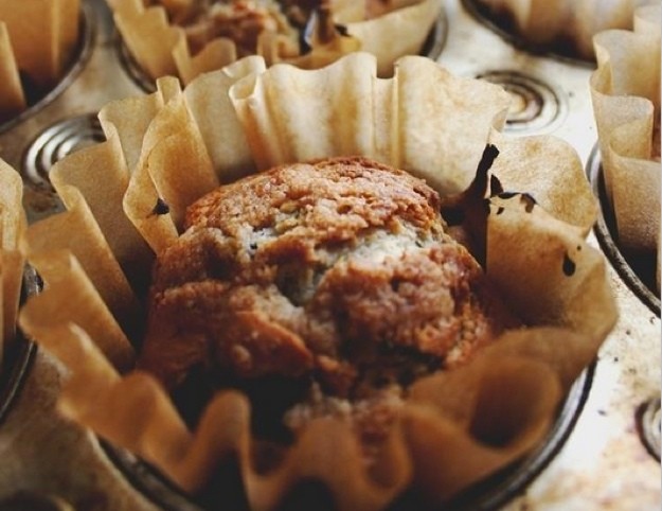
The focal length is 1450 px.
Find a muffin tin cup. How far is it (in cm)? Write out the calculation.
Position in the image: (149, 86)
Endpoints: (124, 67), (445, 38)
Apparent span = sqrt((445 - 124)^2 + (67 - 38)^2) = 322 px
Real span: about 7.3 cm
Distance = focal length * real span / apparent span = 1450 * 7.3 / 322 = 32.9 cm
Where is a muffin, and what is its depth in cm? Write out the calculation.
Position in the image: (319, 292)
Endpoints: (150, 298), (487, 282)
Apparent span = sqrt((487 - 150)^2 + (298 - 282)^2) = 337 px
Real span: about 5.8 cm
Distance = focal length * real span / apparent span = 1450 * 5.8 / 337 = 25.0 cm
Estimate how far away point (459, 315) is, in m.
0.249
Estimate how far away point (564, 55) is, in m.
0.330
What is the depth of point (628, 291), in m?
0.268
